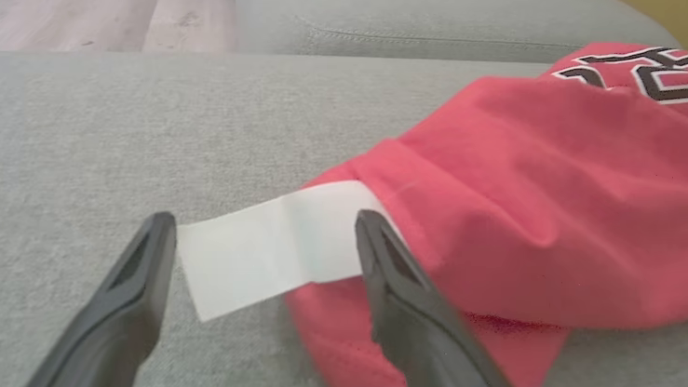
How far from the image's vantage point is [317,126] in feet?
0.783

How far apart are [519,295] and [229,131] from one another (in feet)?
0.495

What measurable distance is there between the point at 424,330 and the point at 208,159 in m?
0.148

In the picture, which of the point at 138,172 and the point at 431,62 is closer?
the point at 138,172

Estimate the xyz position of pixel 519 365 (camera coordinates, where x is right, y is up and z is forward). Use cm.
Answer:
(4.9, -4.8, 13.8)

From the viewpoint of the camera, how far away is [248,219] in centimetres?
12.4

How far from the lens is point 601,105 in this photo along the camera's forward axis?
182 mm

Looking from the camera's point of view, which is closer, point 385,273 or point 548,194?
point 385,273

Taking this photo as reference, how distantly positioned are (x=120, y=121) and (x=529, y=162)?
18.4cm

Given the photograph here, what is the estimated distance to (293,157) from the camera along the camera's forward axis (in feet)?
0.695

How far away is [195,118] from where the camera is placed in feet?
0.749

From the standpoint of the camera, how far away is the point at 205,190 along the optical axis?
0.184 m

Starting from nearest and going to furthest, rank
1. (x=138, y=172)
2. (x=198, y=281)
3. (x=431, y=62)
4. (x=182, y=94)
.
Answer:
(x=198, y=281)
(x=138, y=172)
(x=182, y=94)
(x=431, y=62)

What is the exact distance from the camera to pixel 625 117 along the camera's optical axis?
0.624 ft

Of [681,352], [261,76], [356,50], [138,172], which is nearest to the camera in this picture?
[681,352]

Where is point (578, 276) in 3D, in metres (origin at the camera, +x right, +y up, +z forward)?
(0.061, -0.022, 0.130)

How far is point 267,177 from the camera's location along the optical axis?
0.647 feet

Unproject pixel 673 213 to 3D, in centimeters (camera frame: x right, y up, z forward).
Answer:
(10.5, -0.6, 16.4)

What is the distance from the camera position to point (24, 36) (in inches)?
43.15

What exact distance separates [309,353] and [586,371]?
3.44 inches

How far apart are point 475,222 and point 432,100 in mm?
180

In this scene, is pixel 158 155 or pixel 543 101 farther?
pixel 158 155
